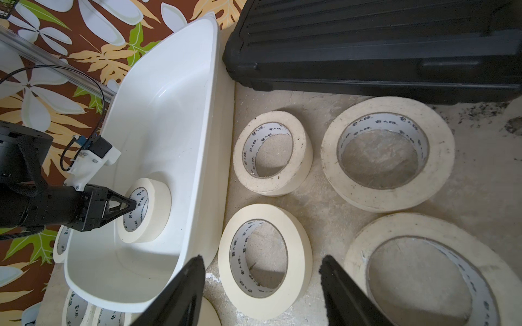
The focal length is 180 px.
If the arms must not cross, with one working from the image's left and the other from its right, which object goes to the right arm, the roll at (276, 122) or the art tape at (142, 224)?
the roll
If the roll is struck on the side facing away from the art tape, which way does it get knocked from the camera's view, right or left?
left
